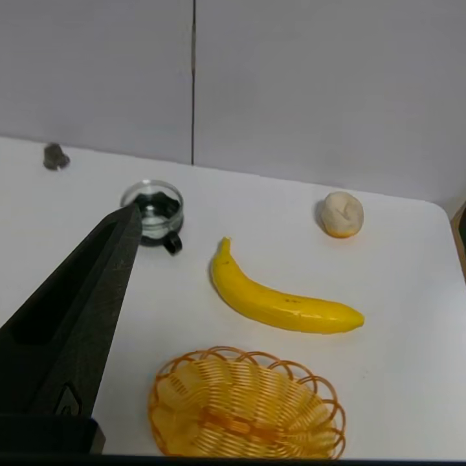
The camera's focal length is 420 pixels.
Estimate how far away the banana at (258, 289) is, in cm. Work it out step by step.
Actual size ≈ 16.5 cm
Edges: (210, 262), (335, 333)
Apparent size = √((335 - 210)² + (333 - 262)²) = 144 px
Depth = focal length · actual size / apparent size = 420 · 16.5 / 144 = 48.1 cm
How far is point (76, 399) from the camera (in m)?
0.08
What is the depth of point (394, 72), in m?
0.48
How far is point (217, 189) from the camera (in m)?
0.60
